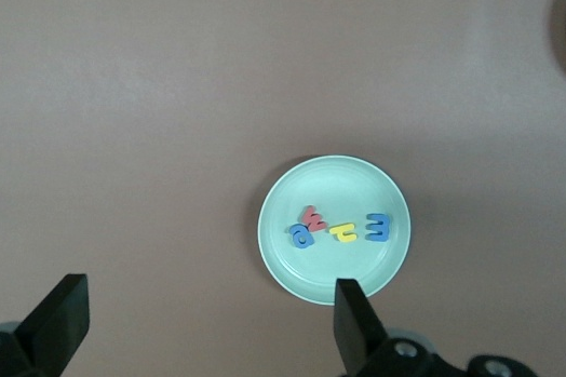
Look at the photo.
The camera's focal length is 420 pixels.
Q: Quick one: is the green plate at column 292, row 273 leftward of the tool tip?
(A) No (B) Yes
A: A
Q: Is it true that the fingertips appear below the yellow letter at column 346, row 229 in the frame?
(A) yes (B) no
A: A
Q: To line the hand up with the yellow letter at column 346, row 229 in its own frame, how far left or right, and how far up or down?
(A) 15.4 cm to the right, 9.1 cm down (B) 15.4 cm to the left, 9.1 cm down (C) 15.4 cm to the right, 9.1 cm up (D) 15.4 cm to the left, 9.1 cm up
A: A
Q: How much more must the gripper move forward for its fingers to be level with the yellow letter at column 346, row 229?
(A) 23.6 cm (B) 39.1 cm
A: B
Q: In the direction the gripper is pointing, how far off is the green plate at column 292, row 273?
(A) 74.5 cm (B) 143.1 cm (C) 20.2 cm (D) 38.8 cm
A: D
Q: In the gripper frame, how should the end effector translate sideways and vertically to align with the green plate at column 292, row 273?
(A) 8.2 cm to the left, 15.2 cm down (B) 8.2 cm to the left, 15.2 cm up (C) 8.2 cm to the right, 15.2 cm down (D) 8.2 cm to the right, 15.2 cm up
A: C
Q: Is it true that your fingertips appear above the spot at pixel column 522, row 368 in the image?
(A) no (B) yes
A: B
